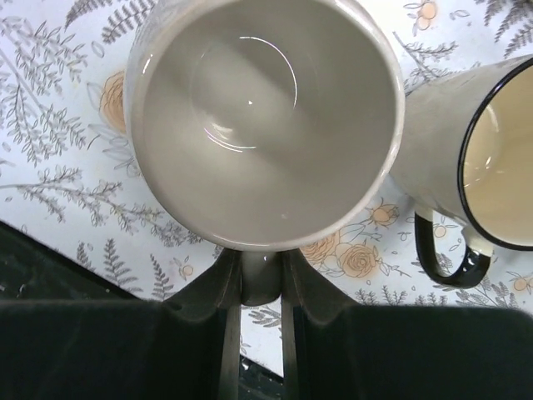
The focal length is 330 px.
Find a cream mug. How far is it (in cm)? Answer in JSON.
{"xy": [484, 142], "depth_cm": 22.1}
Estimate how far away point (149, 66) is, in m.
0.08
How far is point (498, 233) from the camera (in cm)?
15.5
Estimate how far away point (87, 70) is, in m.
0.20
